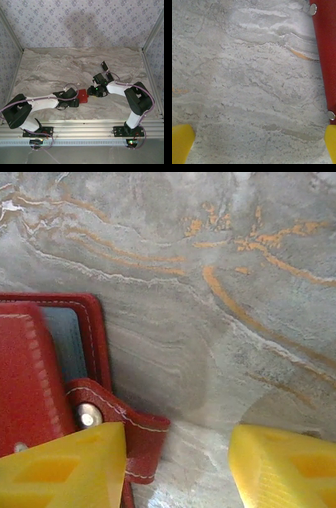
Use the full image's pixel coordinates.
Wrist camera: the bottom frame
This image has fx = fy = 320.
1. Give the up/down error between the gripper's forward axis and the greyish card near column 69, row 342, measured in the wrist camera view. Answer in a sentence.
Seen from the wrist camera, the greyish card near column 69, row 342 sits off the gripper axis vertically, at 2.1 cm up.
2. Give the up/down error between the gripper's forward axis and the snap near column 87, row 414, measured in the wrist camera view. Answer in a sentence.
Seen from the wrist camera, the snap near column 87, row 414 sits off the gripper axis vertically, at 0.1 cm up.
3. Relative to the gripper, how far over to the left or right is the snap near column 87, row 414? Answer in a sentence.
In the left-right direction, the snap near column 87, row 414 is displaced from the claw by 3.0 cm to the left.
4. How far from the camera would you say the snap near column 87, row 414 is? Answer in a sentence.
Along the camera's viewing axis, the snap near column 87, row 414 is 10.0 cm out.
5. How far past the fingertips, in the pointing direction, is the greyish card near column 69, row 342? Answer in a sentence.
In the gripper's forward direction, the gap from the tips to the greyish card near column 69, row 342 measures 1.8 cm.
6. Tell me whether the greyish card near column 69, row 342 is left or right of the end effector. Answer in a sentence.
To bring the tool in line with the greyish card near column 69, row 342, nudge it left.
